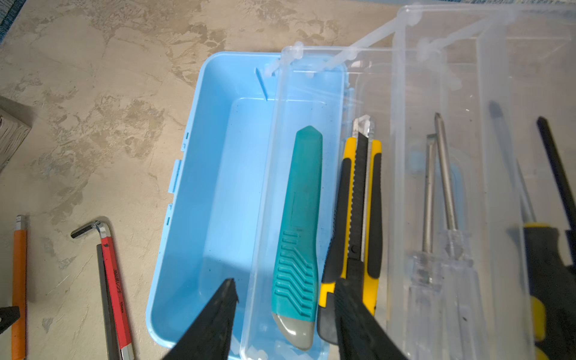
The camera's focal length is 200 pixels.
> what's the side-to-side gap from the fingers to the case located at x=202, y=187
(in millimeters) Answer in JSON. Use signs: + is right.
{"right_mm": -93}
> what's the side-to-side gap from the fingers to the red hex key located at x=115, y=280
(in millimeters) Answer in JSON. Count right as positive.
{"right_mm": -211}
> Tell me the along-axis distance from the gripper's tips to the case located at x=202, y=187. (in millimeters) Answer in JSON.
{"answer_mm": 146}
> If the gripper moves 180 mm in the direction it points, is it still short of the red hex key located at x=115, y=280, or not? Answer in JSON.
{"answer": false}
